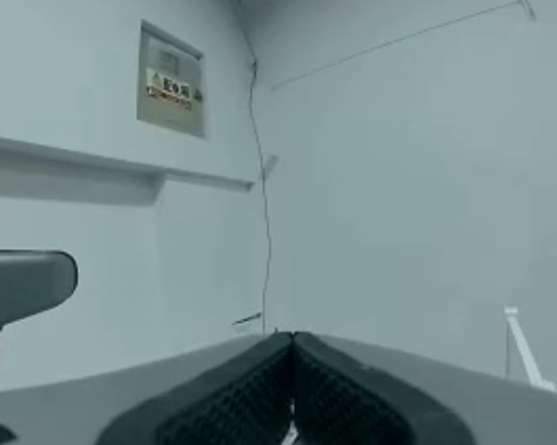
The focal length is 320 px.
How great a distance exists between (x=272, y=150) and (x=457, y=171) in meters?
1.065

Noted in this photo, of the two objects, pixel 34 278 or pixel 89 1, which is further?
pixel 89 1

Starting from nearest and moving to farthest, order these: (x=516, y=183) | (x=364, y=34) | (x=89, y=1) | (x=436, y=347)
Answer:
(x=89, y=1), (x=516, y=183), (x=436, y=347), (x=364, y=34)

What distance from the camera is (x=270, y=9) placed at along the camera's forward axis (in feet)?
6.206

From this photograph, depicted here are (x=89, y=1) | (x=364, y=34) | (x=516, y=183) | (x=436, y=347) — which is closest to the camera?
(x=89, y=1)

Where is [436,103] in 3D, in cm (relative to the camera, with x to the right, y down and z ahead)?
(78.1, -57.7, 139.1)

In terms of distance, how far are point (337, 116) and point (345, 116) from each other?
0.164ft

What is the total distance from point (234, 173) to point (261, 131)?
1.406 feet

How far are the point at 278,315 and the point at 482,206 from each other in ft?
4.017

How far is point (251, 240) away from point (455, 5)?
172.0 centimetres

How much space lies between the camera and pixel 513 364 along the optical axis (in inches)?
17.38

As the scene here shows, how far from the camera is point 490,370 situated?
127.5 centimetres

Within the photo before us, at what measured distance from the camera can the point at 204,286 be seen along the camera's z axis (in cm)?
148.4

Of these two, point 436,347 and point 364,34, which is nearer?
point 436,347

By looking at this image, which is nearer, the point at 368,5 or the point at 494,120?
the point at 494,120

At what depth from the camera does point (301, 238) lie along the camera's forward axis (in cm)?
180.5

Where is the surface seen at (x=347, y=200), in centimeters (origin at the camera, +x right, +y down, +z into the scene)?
(36.9, -11.5, 165.7)

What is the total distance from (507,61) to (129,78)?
1734 mm

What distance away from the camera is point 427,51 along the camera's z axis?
1393 millimetres

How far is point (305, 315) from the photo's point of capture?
1795 millimetres

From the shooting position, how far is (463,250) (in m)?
1.350

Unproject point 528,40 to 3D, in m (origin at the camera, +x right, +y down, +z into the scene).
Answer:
(1.207, -0.848, 1.121)

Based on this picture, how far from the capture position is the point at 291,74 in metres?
1.829
